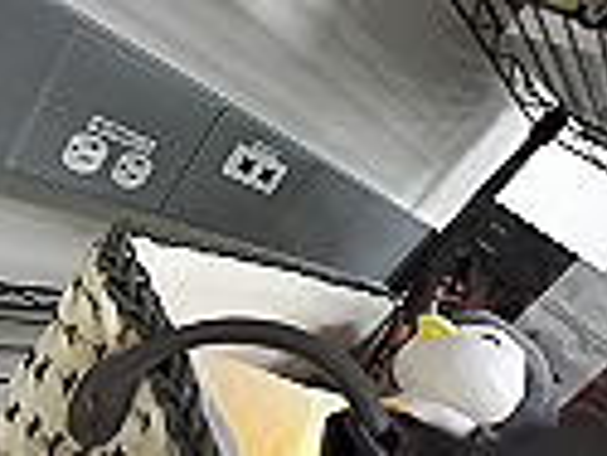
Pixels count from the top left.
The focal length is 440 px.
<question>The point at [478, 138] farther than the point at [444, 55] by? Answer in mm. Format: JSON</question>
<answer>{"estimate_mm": 136}</answer>
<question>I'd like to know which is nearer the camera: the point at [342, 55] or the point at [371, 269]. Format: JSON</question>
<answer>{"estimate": "point at [342, 55]"}</answer>
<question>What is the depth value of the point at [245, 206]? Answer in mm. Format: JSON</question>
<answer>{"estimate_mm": 455}</answer>
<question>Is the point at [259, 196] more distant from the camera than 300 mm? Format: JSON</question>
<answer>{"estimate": true}</answer>
